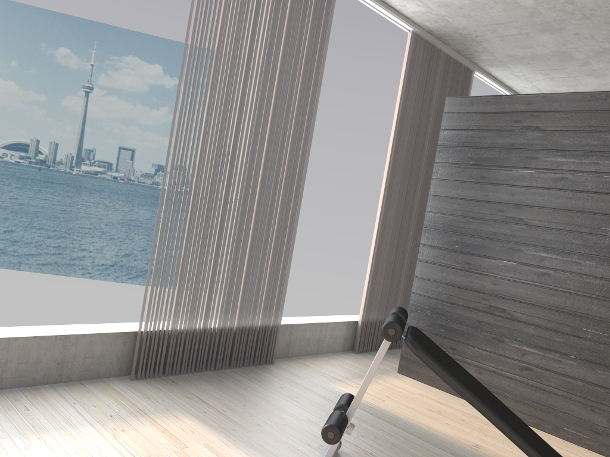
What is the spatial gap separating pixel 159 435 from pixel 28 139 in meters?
31.5

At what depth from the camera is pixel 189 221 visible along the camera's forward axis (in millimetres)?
3126

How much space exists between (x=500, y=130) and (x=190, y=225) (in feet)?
7.27

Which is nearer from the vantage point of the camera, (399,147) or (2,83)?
(399,147)

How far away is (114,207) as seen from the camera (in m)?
31.0

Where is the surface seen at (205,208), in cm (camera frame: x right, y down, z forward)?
(-61, -12, 323)

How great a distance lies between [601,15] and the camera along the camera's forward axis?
3.61 meters

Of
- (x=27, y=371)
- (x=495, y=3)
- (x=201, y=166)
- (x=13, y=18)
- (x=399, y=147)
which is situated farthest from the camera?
(x=13, y=18)

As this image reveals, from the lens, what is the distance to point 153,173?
3145cm

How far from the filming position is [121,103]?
101 feet

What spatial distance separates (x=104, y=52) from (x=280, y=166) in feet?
100

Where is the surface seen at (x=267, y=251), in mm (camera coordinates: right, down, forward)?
(-255, 157, 3615)

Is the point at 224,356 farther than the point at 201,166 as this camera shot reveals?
Yes

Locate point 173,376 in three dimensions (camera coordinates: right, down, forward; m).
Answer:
(-0.79, 0.89, 3.17)

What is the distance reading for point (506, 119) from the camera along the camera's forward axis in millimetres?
3658

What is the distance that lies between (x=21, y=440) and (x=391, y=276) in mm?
3161

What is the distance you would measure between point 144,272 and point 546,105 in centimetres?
3058

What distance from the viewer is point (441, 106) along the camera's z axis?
4.83 m

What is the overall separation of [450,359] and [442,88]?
125 inches

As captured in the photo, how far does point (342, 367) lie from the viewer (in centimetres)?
397

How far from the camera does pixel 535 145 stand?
3500 millimetres

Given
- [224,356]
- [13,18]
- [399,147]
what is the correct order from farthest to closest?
[13,18] > [399,147] > [224,356]
